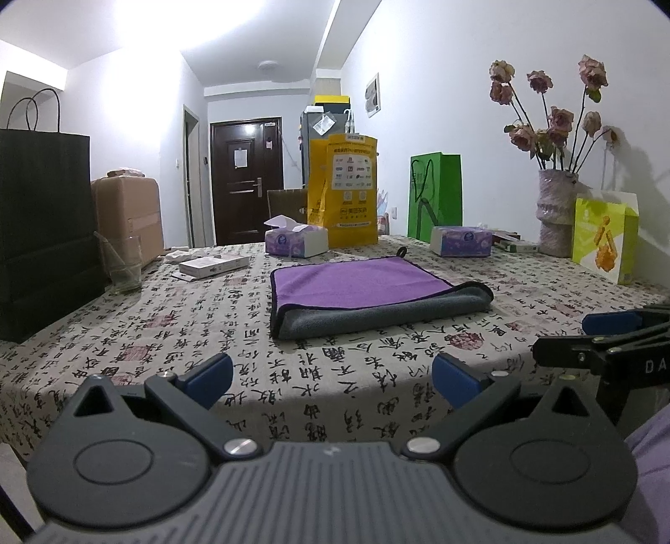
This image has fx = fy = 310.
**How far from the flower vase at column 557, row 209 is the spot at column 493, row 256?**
around 0.238 metres

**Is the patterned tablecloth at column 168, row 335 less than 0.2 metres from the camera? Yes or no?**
no

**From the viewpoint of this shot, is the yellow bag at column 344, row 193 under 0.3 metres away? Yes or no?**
no

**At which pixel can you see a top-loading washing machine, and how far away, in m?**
top-loading washing machine not visible

